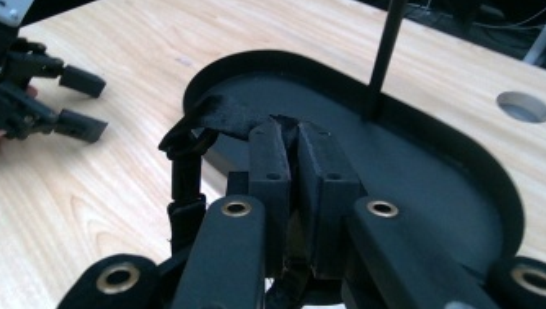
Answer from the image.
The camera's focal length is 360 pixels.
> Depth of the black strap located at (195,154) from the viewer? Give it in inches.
Roughly 4.3 in.
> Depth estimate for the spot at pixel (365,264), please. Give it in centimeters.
Roughly 6.6 cm.
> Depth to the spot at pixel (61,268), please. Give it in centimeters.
Roughly 24.4 cm.
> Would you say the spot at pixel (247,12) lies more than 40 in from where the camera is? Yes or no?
No.
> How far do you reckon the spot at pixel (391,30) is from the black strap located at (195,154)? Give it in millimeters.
Roughly 215 mm.
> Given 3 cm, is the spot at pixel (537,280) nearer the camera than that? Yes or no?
No.
